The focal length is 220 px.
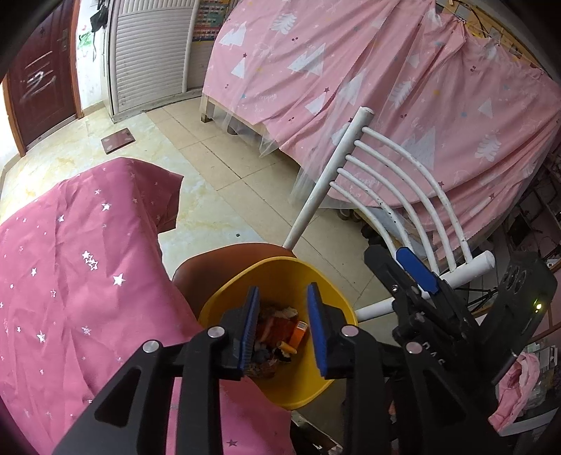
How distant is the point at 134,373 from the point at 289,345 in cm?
43.9

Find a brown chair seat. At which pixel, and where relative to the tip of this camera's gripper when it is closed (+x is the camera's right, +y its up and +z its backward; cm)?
(224, 263), offset (-14.9, -3.0, -41.7)

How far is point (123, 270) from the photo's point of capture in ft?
0.53

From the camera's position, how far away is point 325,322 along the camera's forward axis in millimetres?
87

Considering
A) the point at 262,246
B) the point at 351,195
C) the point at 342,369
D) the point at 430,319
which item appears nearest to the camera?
the point at 342,369

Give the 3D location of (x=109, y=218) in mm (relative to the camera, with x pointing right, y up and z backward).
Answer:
(-188, 22, -178)

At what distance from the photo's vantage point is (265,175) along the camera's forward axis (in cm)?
137.3

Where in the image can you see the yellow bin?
(336, 304)

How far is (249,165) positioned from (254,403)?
1401 millimetres

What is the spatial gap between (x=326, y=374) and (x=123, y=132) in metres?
1.99

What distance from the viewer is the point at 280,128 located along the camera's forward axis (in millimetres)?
1114

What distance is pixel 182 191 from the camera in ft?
3.69

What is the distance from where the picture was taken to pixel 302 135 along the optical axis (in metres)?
1.07

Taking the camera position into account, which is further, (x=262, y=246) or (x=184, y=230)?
(x=184, y=230)

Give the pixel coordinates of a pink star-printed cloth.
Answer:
[77, 280]

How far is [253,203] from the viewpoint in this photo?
1224 millimetres

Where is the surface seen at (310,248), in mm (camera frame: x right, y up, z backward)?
(159, -55, -1175)

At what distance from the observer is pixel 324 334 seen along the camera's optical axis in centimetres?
8.0

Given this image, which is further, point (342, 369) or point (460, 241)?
point (460, 241)

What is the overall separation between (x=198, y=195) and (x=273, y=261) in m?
0.97
